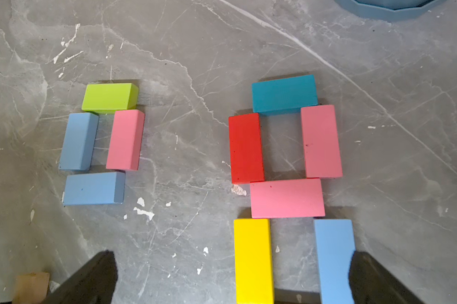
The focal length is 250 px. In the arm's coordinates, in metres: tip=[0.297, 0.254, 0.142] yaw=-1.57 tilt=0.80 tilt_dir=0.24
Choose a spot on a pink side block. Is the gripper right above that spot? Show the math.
Pink side block: pixel (320, 142)
Spot straight below the gripper: (262, 236)
Offset right in the picture ≈ 0.053 m
Offset up in the picture ≈ 0.072 m
Picture right, in the arm's axes = (cos(yaw), sin(yaw)) = (cos(-1.57), sin(-1.57)) = (0.001, -1.000)
Picture up, in the arm's axes = (-sin(yaw), cos(yaw)) = (1.000, 0.001)
Move = offset right * picture right + offset up * picture up = 0.053 * (0.001, -1.000) + 0.072 * (1.000, 0.001) = (0.072, -0.053) m
Goal = tip + move = (0.297, 0.254) + (0.072, -0.053) = (0.369, 0.201) m
Length of the move = sqrt(0.072^2 + (-0.053)^2) = 0.089 m
Lined up (within 0.02 m)? 0.089 >= 0.02, so no
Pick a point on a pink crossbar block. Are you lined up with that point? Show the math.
Pink crossbar block: pixel (289, 198)
Spot straight below the gripper: (262, 236)
Offset right in the picture ≈ 0.023 m
Offset up in the picture ≈ 0.028 m
Picture right, in the arm's axes = (cos(yaw), sin(yaw)) = (cos(-1.57), sin(-1.57)) = (0.001, -1.000)
Picture up, in the arm's axes = (-sin(yaw), cos(yaw)) = (1.000, 0.001)
Move = offset right * picture right + offset up * picture up = 0.023 * (0.001, -1.000) + 0.028 * (1.000, 0.001) = (0.028, -0.023) m
Goal = tip + move = (0.297, 0.254) + (0.028, -0.023) = (0.325, 0.231) m
Length of the move = sqrt(0.028^2 + (-0.023)^2) = 0.036 m
Lined up (within 0.02 m)? 0.036 >= 0.02, so no
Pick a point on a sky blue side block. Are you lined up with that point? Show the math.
Sky blue side block: pixel (333, 230)
Spot straight below the gripper: (262, 236)
Offset right in the picture ≈ 0.055 m
Offset up in the picture ≈ 0.005 m
Picture right, in the arm's axes = (cos(yaw), sin(yaw)) = (cos(-1.57), sin(-1.57)) = (0.001, -1.000)
Picture up, in the arm's axes = (-sin(yaw), cos(yaw)) = (1.000, 0.001)
Move = offset right * picture right + offset up * picture up = 0.055 * (0.001, -1.000) + 0.005 * (1.000, 0.001) = (0.005, -0.055) m
Goal = tip + move = (0.297, 0.254) + (0.005, -0.055) = (0.302, 0.199) m
Length of the move = sqrt(0.005^2 + (-0.055)^2) = 0.055 m
Lined up (within 0.02 m)? 0.055 >= 0.02, so no
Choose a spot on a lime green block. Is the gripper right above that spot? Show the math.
Lime green block: pixel (108, 98)
Spot straight below the gripper: (262, 236)
Offset right in the picture ≈ -0.168 m
Offset up in the picture ≈ 0.129 m
Picture right, in the arm's axes = (cos(yaw), sin(yaw)) = (cos(-1.57), sin(-1.57)) = (0.001, -1.000)
Picture up, in the arm's axes = (-sin(yaw), cos(yaw)) = (1.000, 0.001)
Move = offset right * picture right + offset up * picture up = -0.168 * (0.001, -1.000) + 0.129 * (1.000, 0.001) = (0.129, 0.168) m
Goal = tip + move = (0.297, 0.254) + (0.129, 0.168) = (0.426, 0.422) m
Length of the move = sqrt(0.129^2 + 0.168^2) = 0.212 m
Lined up (within 0.02 m)? 0.212 >= 0.02, so no
